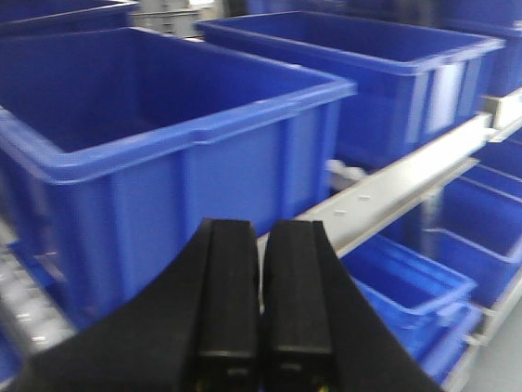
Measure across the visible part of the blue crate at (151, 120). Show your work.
Real size ≈ 35.3 cm
Opposite edges: (2, 195), (270, 61)
Apparent size = √((270 − 2)² + (195 − 61)²) = 300 px
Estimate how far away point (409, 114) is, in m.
0.69
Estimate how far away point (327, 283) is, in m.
0.09
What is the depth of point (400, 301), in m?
1.04
